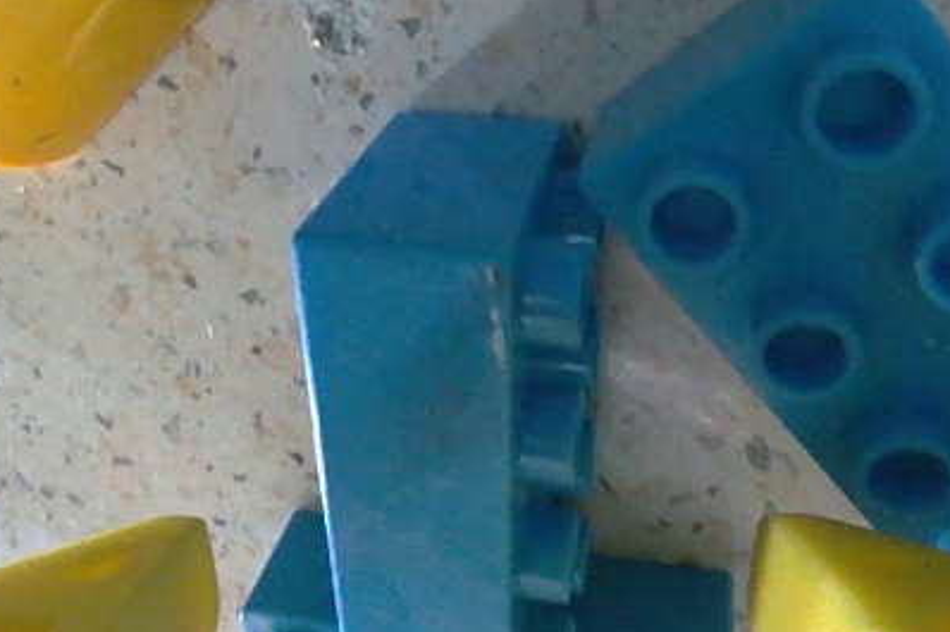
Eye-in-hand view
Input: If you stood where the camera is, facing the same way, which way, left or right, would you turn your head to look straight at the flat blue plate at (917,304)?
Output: Right
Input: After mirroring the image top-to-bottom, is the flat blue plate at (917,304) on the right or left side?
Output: Right
